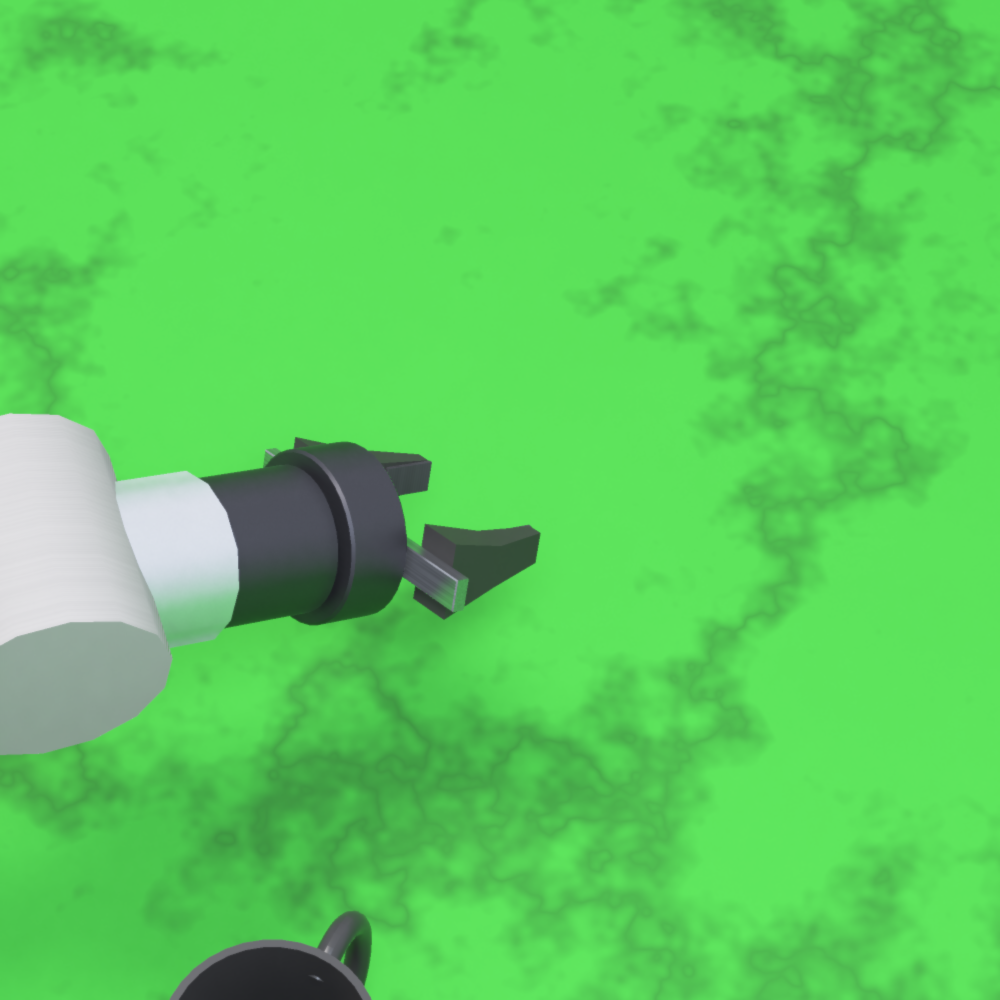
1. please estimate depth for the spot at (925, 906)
1.31 m
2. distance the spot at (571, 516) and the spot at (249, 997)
0.30 m
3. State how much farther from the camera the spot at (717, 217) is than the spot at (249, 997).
0.30 m
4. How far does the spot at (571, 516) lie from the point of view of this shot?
1.41 m
